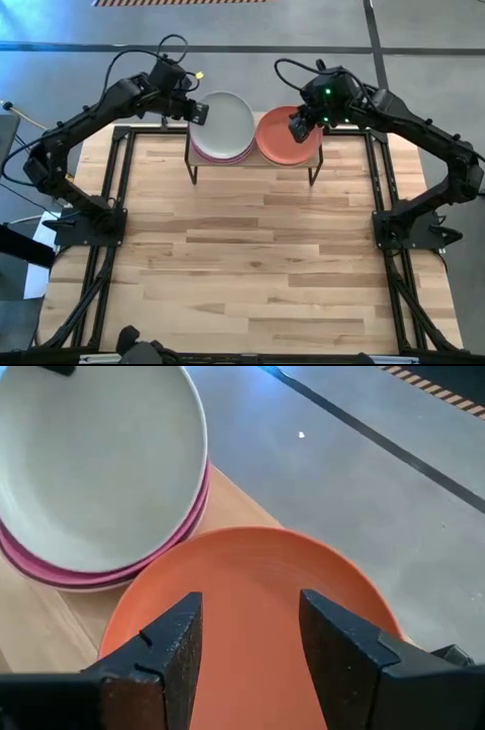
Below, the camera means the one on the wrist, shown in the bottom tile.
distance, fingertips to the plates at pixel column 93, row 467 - 25.8cm
